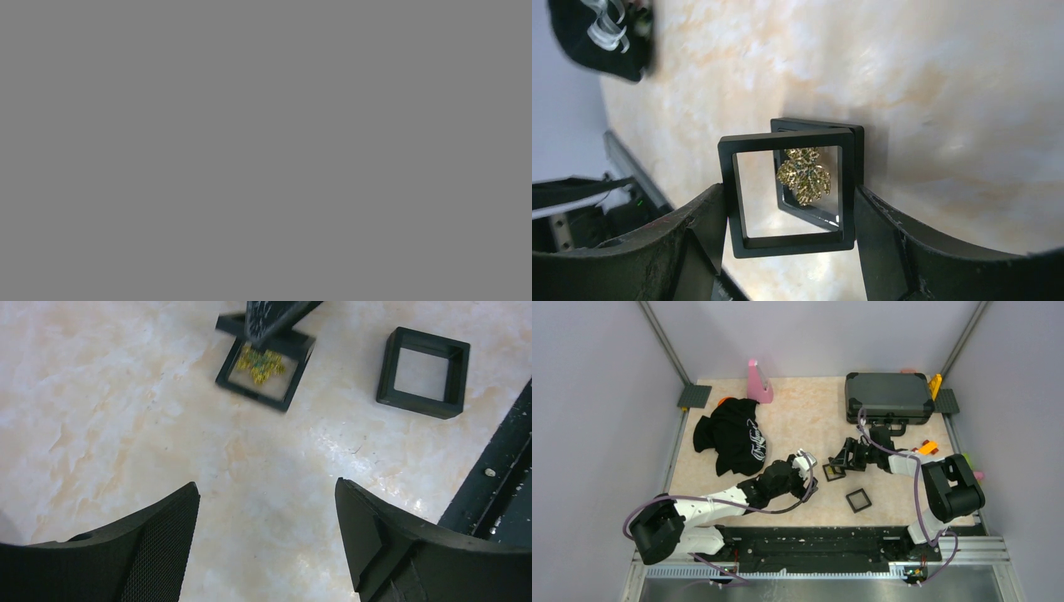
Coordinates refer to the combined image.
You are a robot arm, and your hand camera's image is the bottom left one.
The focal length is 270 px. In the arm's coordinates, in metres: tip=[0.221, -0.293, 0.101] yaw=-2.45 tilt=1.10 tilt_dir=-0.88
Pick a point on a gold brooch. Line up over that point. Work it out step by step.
Gold brooch: pixel (260, 363)
Going straight down, the gripper lands at: (269, 497)
Error right in the image: about -0.009 m
Error up in the image: about 0.121 m
Image right, in the arm's axes = (cos(yaw), sin(yaw)) = (cos(-2.45), sin(-2.45)) = (-0.770, -0.638)
Image up, in the arm's axes = (-sin(yaw), cos(yaw)) = (0.638, -0.770)
Move = error right * image right + error up * image up = -0.009 * (-0.770, -0.638) + 0.121 * (0.638, -0.770) = (0.084, -0.087) m
Goal = tip + move = (0.221, -0.293) + (0.084, -0.087) = (0.305, -0.380) m
Distance to move = sqrt(0.084^2 + (-0.087)^2) = 0.121 m
Lined up already (within 0.02 m)? 0.121 >= 0.02, so no
